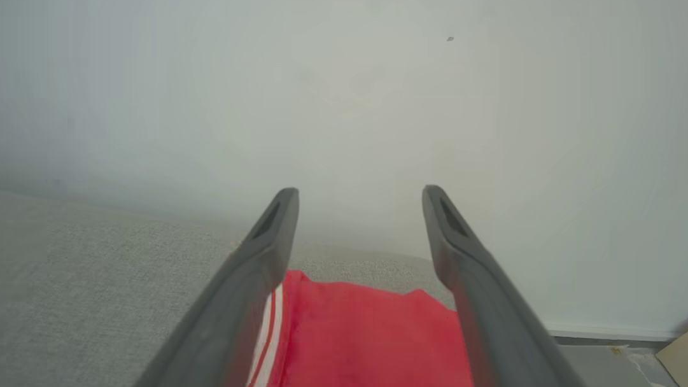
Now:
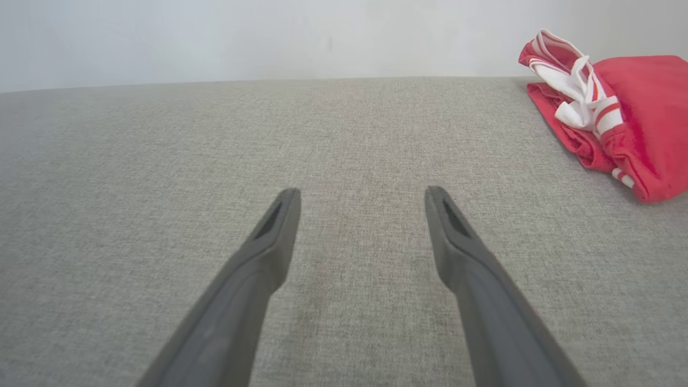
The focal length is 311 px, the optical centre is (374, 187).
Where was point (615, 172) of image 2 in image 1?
out of view
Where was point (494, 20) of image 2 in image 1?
[306, 162]
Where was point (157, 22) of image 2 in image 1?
out of view
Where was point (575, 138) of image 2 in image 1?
out of view
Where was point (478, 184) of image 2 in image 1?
out of view
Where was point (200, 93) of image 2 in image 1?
out of view
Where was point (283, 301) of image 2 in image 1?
out of view
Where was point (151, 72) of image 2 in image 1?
out of view
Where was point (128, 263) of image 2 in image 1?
out of view
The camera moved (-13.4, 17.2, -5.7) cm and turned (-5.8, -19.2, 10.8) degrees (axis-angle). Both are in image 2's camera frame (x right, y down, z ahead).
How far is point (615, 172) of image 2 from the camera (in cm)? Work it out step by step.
Same point in image 1: out of view, so can't triangulate
Depth: about 17.6 cm
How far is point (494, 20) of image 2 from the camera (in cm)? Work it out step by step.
Same point in image 1: (306, 162)
Lens distortion: small
With the camera's turn undone = (306, 162) rotated by (5.8, 19.2, -10.8) degrees = (404, 134)
Shift in y = 134 - 20 = 114 px
Pixels from centre = 134 - 187 = -53 px
Depth = (focal length * move down - pixels from centre * move ahead) / shift = (311 * 17.2 - (-53) * (-5.7)) / 114 = (5349.2 - 302.1) / 114 = 5047.1 / 114 = 44.3 cm
